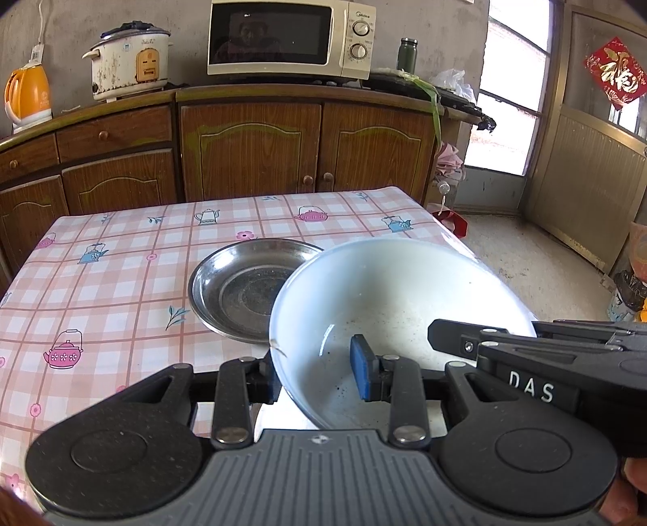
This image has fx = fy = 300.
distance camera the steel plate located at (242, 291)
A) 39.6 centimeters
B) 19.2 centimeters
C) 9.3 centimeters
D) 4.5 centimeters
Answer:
A
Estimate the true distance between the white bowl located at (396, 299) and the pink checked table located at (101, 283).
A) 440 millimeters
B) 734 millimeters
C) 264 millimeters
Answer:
A
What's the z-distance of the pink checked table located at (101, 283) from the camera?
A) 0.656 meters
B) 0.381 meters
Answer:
B
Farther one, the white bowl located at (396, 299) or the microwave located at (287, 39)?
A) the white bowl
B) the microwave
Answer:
B
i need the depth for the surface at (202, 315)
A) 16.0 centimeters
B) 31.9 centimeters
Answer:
B
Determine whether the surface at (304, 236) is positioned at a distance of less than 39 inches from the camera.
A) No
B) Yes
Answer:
B
